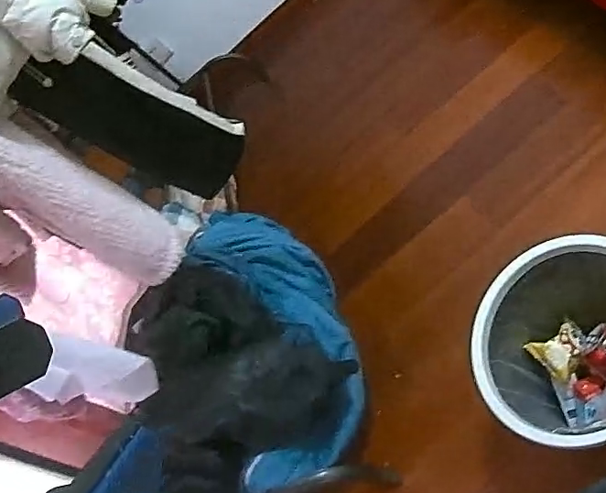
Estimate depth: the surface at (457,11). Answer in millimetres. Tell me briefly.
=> Maybe 1357 mm.
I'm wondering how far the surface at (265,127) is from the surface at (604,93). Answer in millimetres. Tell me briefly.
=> 954 mm or so.
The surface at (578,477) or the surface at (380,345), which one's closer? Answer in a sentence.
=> The surface at (578,477) sits closer.
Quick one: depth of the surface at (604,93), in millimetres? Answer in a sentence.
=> Its depth is about 977 mm.
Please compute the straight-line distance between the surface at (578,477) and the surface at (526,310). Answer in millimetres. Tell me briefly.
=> About 287 mm, straight-line.
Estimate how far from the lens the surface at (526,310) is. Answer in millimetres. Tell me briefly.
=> About 687 mm from the camera.
